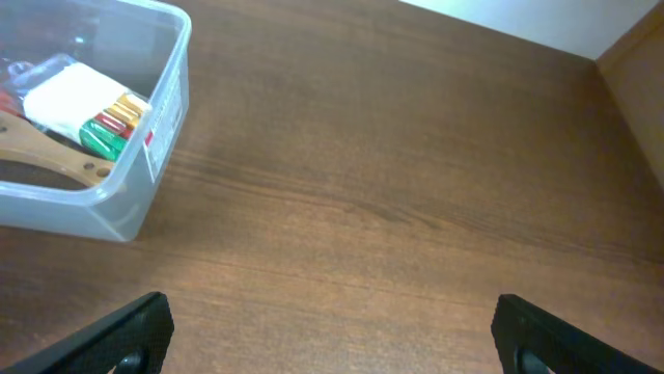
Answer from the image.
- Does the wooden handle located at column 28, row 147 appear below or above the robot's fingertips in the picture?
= Above
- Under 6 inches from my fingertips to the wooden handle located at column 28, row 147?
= No
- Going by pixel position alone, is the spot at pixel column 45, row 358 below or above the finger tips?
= Below
